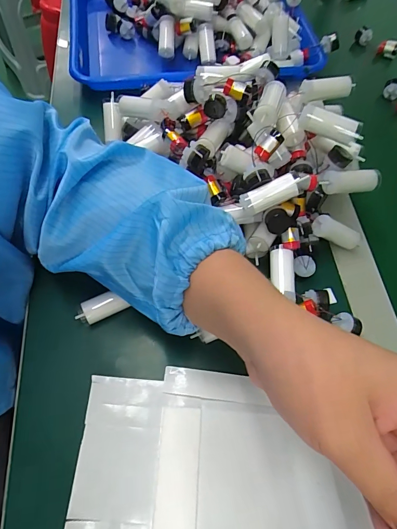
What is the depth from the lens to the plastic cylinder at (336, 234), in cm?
33.9
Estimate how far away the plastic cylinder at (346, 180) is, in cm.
32.8
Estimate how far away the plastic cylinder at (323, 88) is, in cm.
36.8
